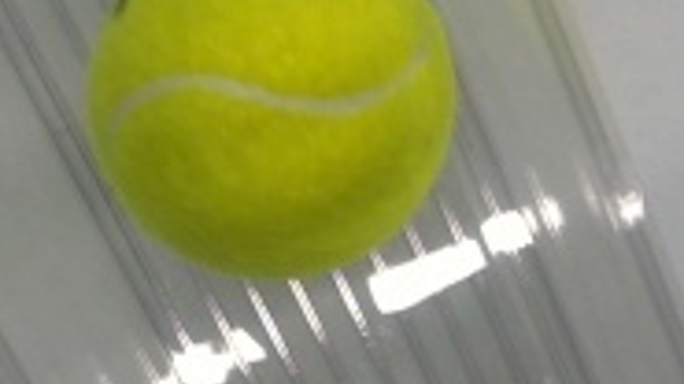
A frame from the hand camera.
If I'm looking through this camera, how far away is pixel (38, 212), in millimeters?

187

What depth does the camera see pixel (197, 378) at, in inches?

7.9

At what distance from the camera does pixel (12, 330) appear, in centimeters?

19.2

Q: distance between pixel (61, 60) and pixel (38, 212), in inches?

1.4

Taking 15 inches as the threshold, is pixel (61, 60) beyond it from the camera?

Nope.

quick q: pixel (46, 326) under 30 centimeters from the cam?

Yep.

